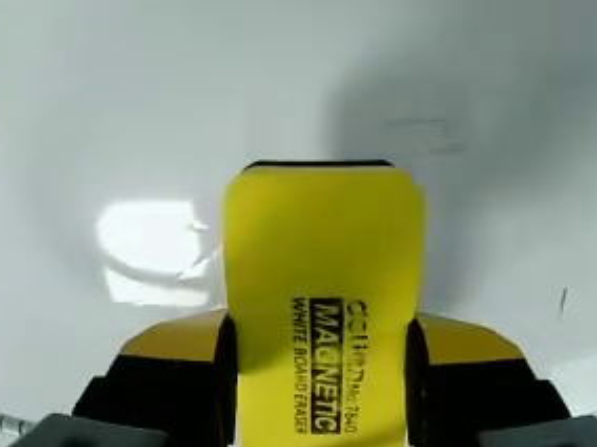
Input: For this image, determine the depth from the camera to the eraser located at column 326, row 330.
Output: Roughly 114mm.
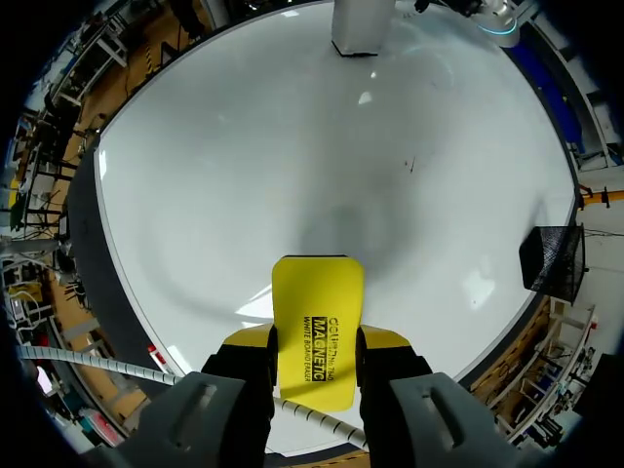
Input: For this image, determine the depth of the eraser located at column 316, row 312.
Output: Roughly 106mm.
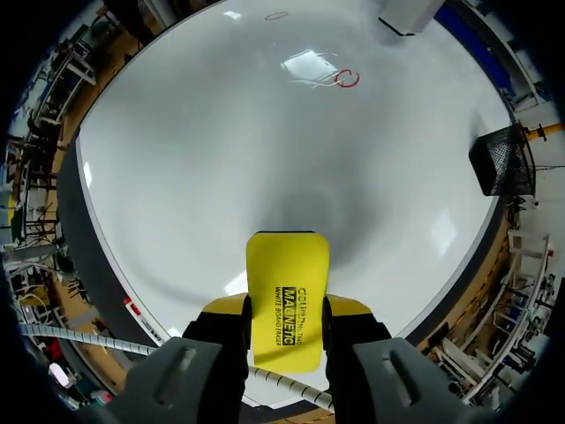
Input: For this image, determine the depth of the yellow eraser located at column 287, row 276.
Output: Roughly 104mm.
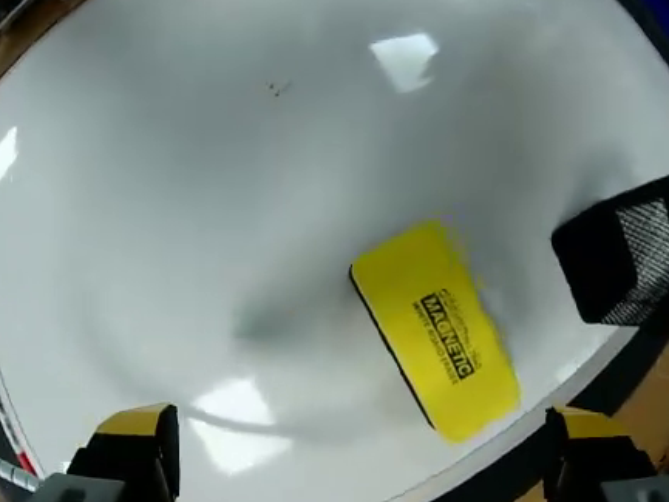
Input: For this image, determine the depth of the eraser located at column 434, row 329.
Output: Roughly 143mm.
